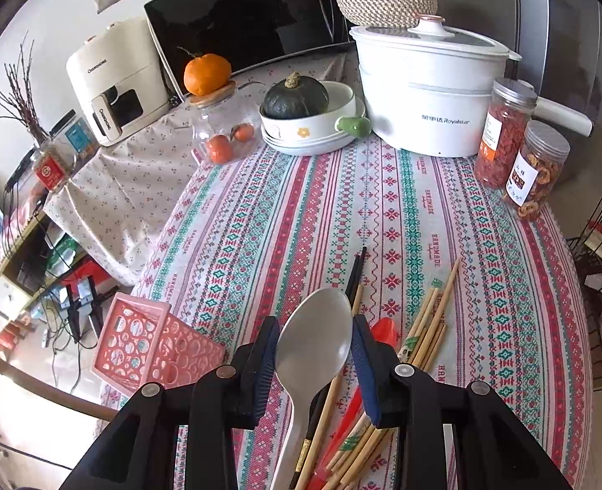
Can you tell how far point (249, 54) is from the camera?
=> around 408 mm
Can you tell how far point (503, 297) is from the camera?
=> around 195 mm
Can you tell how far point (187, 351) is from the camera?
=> around 182 mm
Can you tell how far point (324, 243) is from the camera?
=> around 284 mm
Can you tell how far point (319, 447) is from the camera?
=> around 162 mm
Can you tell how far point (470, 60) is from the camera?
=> around 181 mm
